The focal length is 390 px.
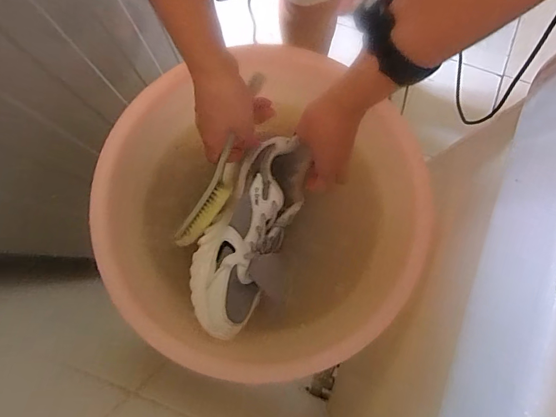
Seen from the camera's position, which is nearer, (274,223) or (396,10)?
(396,10)

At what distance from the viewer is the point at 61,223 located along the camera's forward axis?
0.623 meters

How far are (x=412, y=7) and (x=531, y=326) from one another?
8.90 inches

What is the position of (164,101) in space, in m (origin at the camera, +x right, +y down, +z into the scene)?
(-0.139, -0.130, 0.461)

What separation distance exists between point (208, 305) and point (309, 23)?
1.599ft

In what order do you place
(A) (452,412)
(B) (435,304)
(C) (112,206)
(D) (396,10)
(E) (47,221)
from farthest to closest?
(E) (47,221), (C) (112,206), (B) (435,304), (D) (396,10), (A) (452,412)

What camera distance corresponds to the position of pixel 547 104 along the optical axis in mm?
261

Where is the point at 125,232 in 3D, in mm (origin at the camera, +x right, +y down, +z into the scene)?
(-179, 28, 450)

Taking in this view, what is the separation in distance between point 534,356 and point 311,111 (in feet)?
0.947

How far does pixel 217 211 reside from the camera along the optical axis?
47.1 cm

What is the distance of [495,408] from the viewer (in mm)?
224

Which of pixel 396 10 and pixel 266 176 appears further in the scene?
pixel 266 176

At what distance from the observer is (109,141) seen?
0.440m

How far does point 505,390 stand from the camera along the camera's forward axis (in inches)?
8.71

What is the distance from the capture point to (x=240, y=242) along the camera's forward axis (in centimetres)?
45.1

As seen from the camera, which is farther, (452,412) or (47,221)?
(47,221)

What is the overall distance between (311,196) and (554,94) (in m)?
0.313

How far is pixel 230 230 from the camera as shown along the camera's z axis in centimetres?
45.6

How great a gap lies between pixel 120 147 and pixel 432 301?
1.247 ft

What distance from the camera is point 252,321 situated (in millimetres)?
481

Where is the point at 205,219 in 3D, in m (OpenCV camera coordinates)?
(-0.090, 0.013, 0.474)

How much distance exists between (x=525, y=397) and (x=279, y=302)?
313 millimetres

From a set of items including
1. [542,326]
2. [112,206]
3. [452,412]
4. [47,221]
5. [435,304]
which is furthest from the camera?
[47,221]
